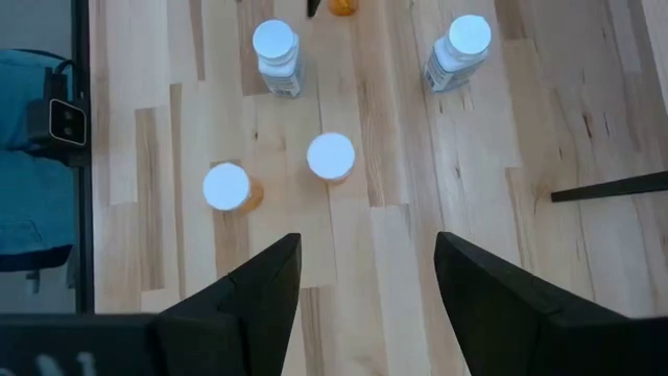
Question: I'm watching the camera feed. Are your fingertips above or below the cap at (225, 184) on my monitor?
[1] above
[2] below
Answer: 2

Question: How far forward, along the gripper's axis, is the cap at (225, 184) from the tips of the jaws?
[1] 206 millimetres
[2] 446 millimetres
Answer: 1

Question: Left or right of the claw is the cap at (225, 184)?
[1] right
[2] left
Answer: 2

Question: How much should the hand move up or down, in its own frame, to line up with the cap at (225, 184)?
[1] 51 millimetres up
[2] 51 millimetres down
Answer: 2

